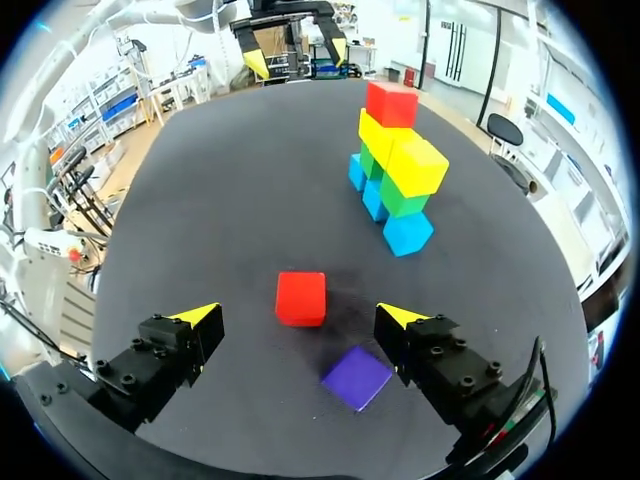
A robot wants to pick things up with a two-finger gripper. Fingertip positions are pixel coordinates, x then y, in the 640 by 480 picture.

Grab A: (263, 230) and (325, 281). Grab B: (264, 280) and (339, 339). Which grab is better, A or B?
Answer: B

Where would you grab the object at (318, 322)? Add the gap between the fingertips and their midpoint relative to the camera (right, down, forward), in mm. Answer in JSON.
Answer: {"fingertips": [[266, 304], [339, 304]], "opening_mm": 52, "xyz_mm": [-3, 51, 143]}

